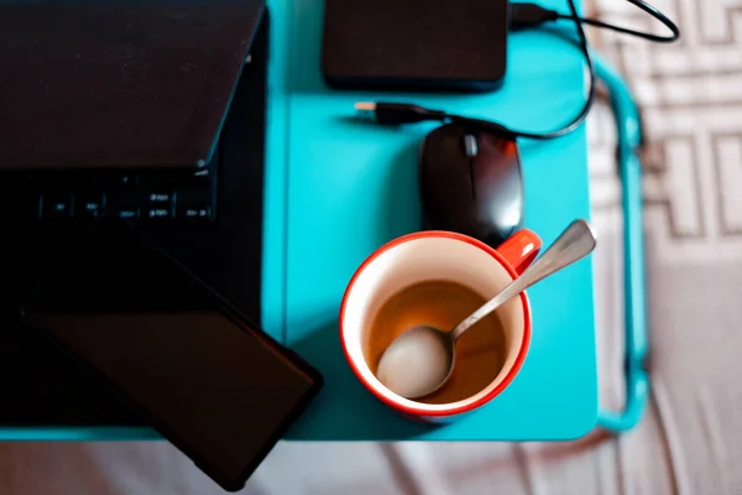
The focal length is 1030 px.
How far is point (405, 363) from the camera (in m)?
0.508
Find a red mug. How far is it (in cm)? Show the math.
Pixel: (439, 266)
Endpoints: (343, 348), (541, 244)
Span in the image = √((541 − 343)² + (348 − 244)²) = 224 px
True span ≈ 10.6 cm
Distance = focal length × true span ÷ span in the image = 1030 × 10.6 ÷ 224 = 48.7 cm
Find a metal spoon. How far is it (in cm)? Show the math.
Pixel: (438, 347)
Endpoints: (386, 386), (591, 230)
Span in the image = √((591 − 386)² + (386 − 230)²) = 258 px
True span ≈ 12.6 cm
Distance = focal length × true span ÷ span in the image = 1030 × 12.6 ÷ 258 = 50.3 cm
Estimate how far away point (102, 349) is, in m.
0.527
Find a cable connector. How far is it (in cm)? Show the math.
Pixel: (397, 113)
Endpoints: (355, 108), (445, 116)
Span in the image = √((445 − 355)² + (116 − 108)²) = 90 px
True span ≈ 5.0 cm
Distance = focal length × true span ÷ span in the image = 1030 × 5.0 ÷ 90 = 57.2 cm
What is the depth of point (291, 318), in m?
0.552
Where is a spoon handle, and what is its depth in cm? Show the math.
Pixel: (539, 270)
Endpoints: (452, 337), (591, 229)
Span in the image = √((591 − 452)² + (337 − 229)²) = 176 px
True span ≈ 8.0 cm
Distance = focal length × true span ÷ span in the image = 1030 × 8.0 ÷ 176 = 46.8 cm
